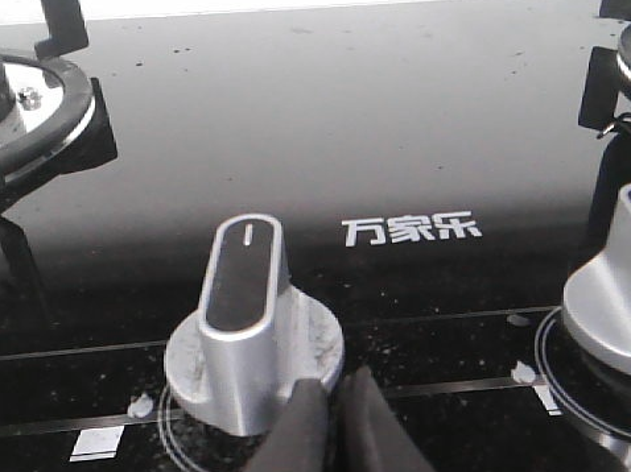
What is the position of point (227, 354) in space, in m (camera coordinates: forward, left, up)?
(0.138, 0.018, -0.025)

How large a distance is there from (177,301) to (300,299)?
55 mm

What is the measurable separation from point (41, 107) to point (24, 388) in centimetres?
20.4

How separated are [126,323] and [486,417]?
114 mm

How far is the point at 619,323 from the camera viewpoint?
16.9 cm

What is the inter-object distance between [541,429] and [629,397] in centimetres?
2.6

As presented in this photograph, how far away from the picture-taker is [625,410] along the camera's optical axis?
0.541ft

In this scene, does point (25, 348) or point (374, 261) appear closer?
point (25, 348)

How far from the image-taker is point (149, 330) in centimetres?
20.5

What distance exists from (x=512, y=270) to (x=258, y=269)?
103mm

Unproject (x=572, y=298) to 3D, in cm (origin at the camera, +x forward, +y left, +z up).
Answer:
(18.0, -7.2, -1.7)

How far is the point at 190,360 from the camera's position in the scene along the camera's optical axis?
165 mm

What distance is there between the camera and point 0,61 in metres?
0.33

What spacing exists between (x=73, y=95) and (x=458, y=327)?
25.7 centimetres

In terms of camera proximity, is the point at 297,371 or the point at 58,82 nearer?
the point at 297,371

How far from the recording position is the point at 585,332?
0.17m

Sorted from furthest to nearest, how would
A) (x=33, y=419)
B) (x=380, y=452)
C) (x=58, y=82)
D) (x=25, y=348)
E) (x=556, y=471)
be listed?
(x=58, y=82) → (x=25, y=348) → (x=33, y=419) → (x=556, y=471) → (x=380, y=452)

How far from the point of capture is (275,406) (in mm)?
151

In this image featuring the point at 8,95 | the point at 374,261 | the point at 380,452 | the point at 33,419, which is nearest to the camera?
the point at 380,452

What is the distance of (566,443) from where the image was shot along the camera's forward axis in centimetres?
15.9

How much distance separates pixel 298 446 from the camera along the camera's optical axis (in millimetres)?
80

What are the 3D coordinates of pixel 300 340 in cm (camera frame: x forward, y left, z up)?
(17.0, 0.4, -2.7)

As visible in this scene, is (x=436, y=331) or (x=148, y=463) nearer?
(x=148, y=463)
